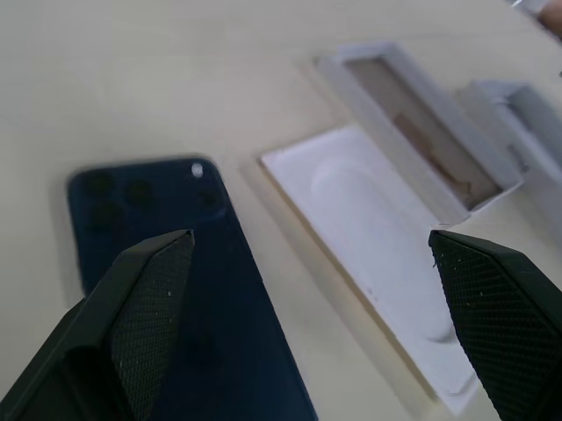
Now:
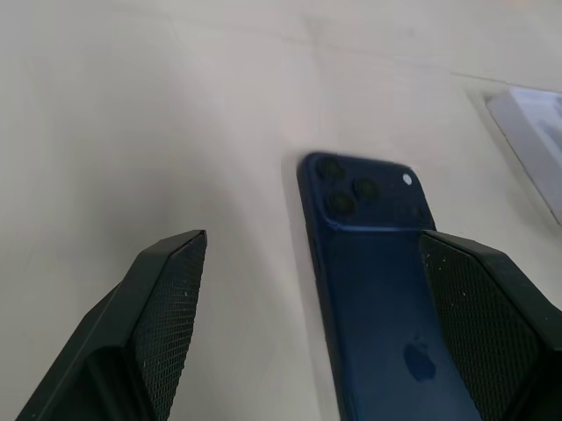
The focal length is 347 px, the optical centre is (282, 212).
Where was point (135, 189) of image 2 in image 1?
out of view
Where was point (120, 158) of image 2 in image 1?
out of view
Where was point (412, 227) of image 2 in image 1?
[200, 219]
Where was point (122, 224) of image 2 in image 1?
out of view
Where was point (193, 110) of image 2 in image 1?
out of view
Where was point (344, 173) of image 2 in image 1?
[116, 182]
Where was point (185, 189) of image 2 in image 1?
out of view
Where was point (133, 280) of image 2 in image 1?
on the gripper
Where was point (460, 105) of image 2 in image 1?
[281, 76]
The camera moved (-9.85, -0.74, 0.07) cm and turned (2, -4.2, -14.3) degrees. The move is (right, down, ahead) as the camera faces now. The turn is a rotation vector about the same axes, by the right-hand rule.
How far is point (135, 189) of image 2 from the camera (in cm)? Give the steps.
In image 1: out of view, so can't triangulate
Estimated depth ~ 13.9 cm
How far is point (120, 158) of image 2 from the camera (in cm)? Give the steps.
In image 1: out of view, so can't triangulate
Estimated depth ~ 14.2 cm
